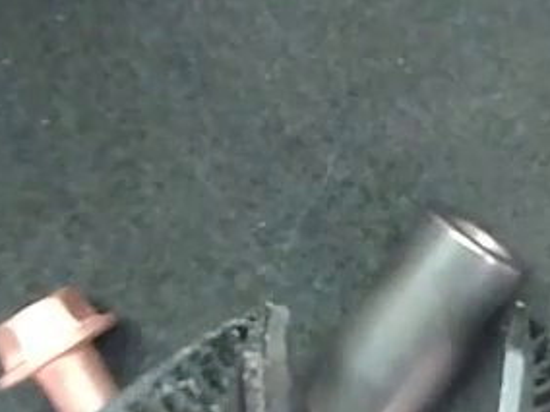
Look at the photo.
Let me know the depth of the sleeve at (407, 323). Report lengths in inches.
approx. 4.8 inches
Let me know the depth of point (308, 4). Report lengths in inches.
approx. 5.4 inches
Let me know the depth of point (95, 51). Report lengths in inches.
approx. 6.0 inches
